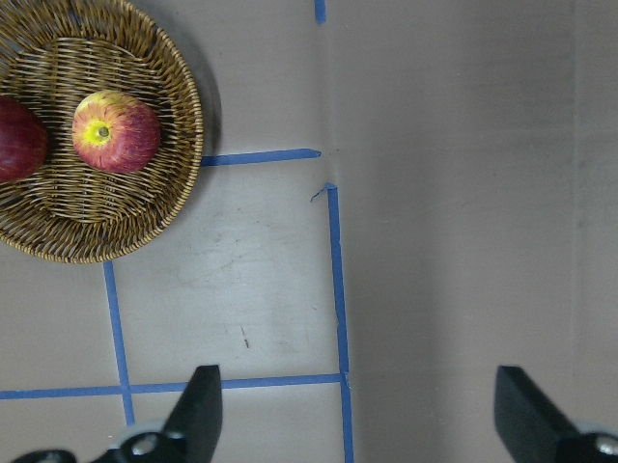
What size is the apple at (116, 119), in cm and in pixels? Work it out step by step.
Physical size ≈ 7.0 cm
Edge pixels: (116, 91), (116, 172)
Size in pixels = 172 − 91 = 81 px
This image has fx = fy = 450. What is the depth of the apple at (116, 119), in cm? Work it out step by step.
Distance from the camera = focal length × physical size / size in pixels = 450 × 7.0 / 81 = 38.9 cm
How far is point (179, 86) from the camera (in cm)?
41.2
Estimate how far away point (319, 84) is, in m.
0.430
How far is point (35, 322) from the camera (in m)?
0.466
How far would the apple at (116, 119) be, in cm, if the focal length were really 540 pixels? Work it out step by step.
Distance from the camera = focal length × physical size / size in pixels = 540 × 7.0 / 81 = 46.7 cm
